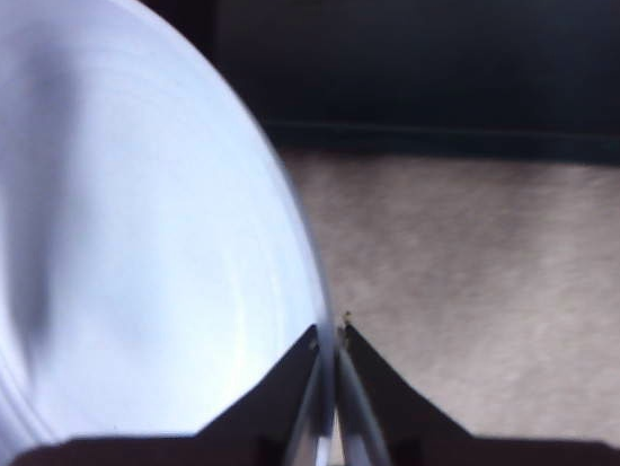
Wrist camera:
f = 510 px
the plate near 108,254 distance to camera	18.1 centimetres
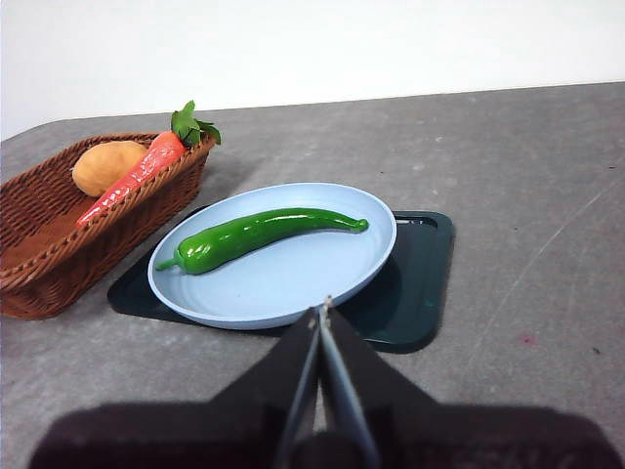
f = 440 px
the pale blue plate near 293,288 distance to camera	33.8 centimetres
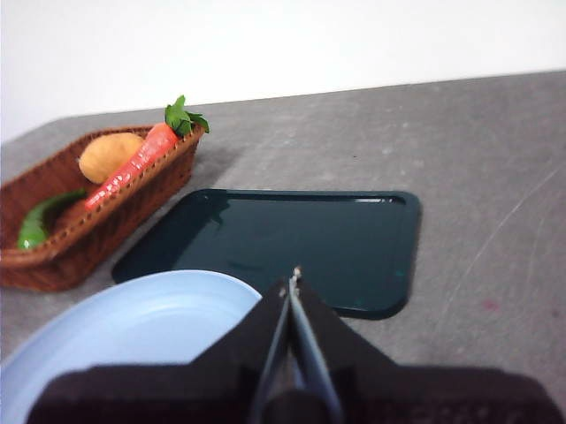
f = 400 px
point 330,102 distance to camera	71.7 centimetres
